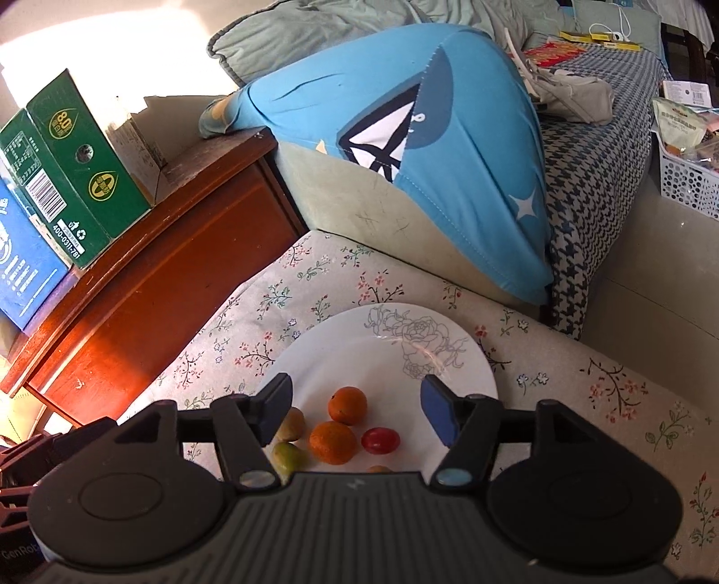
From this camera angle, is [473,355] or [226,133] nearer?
[473,355]

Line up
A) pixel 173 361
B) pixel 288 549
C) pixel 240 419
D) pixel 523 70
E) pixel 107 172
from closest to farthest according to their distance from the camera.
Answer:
pixel 288 549
pixel 240 419
pixel 107 172
pixel 523 70
pixel 173 361

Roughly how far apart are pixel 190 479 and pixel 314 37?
2.319ft

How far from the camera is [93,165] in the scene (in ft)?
0.780

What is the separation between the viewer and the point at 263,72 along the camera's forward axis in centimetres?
48.3

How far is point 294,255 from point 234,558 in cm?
40.5

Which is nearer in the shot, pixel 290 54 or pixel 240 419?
pixel 240 419

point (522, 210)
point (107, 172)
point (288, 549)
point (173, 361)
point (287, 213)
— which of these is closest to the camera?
point (288, 549)

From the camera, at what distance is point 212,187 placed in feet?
1.118

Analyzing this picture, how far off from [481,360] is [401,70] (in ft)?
0.665

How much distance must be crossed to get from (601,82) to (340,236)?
1.593 feet

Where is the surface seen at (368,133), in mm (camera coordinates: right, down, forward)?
(11, -128, 232)

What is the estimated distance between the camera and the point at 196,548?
35 millimetres

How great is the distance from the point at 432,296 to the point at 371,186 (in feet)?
0.367

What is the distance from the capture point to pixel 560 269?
0.272 meters

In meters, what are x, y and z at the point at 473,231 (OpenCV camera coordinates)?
(0.084, -0.050, 0.222)

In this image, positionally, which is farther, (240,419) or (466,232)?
(466,232)

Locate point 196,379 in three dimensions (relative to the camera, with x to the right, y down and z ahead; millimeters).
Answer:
(-185, 90, 353)

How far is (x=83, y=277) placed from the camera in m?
0.276

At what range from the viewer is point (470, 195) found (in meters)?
0.203

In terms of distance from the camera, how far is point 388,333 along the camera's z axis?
280 mm

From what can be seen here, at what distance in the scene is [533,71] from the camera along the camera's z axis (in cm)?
29.7

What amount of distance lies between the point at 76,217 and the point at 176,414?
31.7cm
